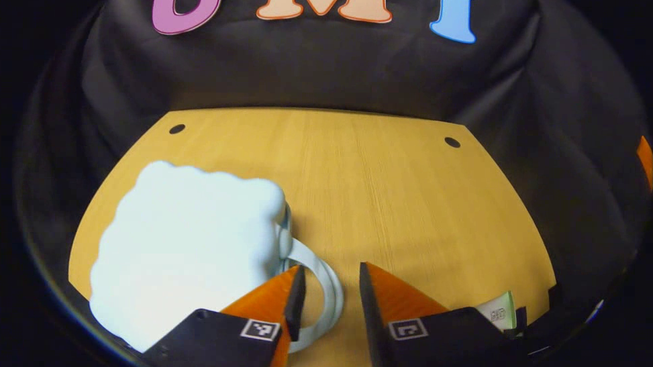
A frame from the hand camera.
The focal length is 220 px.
Query: For this image, is the wooden table @ (x=388, y=200) less than 600 mm away from the camera? (Y/N)
Result: Y
Query: For this image, is the spot at (x=237, y=171) less than 200 mm away from the camera? (Y/N)
Result: N
Query: For this image, is the spot at (x=429, y=54) less than 240 mm away from the camera? (Y/N)
Result: N
Query: For this image, is the spot at (x=378, y=119) less than 400 mm away from the camera? (Y/N)
Result: N
Query: For this image, is the spot at (x=278, y=329) less than 42 mm away from the camera? (Y/N)
Result: N
